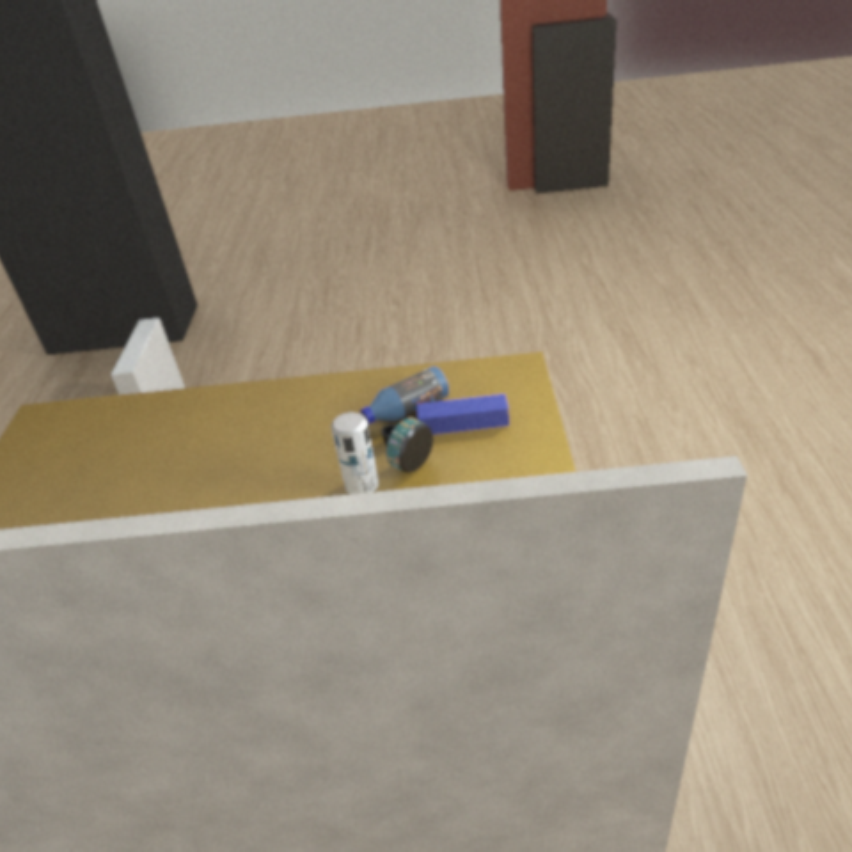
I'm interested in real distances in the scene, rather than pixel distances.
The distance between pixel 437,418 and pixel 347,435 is 21 cm.
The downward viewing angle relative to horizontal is 38 deg.
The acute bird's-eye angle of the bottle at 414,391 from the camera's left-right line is 33 deg.
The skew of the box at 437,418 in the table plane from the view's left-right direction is 3 deg.
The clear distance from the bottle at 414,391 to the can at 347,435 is 11 cm.
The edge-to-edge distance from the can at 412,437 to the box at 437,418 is 3 cm.
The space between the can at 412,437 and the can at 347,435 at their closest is 2 cm.
